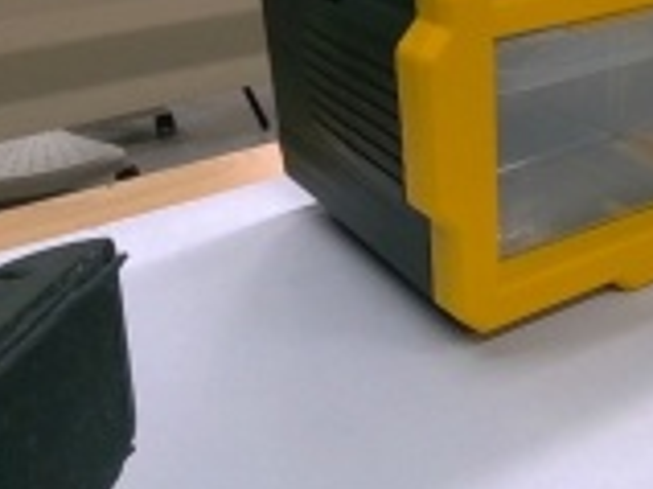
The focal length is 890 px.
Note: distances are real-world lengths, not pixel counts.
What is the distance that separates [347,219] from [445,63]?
11.7cm

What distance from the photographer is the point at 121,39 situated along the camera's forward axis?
1528mm

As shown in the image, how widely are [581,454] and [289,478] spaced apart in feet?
0.28

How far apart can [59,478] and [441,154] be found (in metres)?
0.20

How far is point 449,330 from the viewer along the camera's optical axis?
322mm

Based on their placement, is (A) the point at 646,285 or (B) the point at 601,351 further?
(A) the point at 646,285

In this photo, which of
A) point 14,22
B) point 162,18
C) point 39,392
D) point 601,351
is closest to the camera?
point 39,392

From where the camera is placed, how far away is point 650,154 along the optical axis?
0.33 meters

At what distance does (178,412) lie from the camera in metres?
0.30

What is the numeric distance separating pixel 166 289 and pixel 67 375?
287 mm

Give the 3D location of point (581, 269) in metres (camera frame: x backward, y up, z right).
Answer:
(-0.312, -0.009, 0.092)

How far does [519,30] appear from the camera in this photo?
10.55 inches

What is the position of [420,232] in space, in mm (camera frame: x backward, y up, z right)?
(-300, 4, 33)

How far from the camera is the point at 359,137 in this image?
324 mm

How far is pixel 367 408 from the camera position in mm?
289

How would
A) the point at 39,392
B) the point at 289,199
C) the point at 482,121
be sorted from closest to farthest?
1. the point at 39,392
2. the point at 482,121
3. the point at 289,199

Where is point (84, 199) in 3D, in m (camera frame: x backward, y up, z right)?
(-0.481, 0.024, -0.123)

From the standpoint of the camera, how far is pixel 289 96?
0.38 metres

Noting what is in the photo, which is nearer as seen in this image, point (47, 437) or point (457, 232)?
point (47, 437)

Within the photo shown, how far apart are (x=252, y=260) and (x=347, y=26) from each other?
0.388ft

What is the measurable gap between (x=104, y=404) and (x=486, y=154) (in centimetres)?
19.7

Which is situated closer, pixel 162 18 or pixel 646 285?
pixel 646 285

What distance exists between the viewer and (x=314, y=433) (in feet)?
0.92
